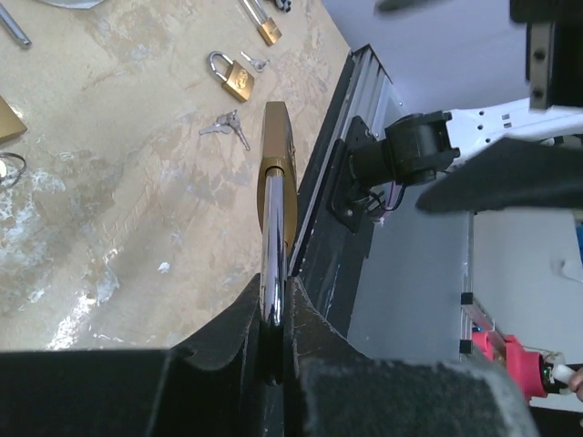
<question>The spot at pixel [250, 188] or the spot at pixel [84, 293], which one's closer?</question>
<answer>The spot at pixel [84, 293]</answer>
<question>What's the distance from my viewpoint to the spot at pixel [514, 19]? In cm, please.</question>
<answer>16.6 cm</answer>
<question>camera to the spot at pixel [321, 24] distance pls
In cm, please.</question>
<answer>57.3 cm</answer>
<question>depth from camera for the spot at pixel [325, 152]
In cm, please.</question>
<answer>51.6 cm</answer>
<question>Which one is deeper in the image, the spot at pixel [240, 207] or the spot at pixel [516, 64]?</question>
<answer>The spot at pixel [516, 64]</answer>
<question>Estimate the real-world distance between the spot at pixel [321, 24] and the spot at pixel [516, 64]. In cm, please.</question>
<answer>36.3 cm</answer>
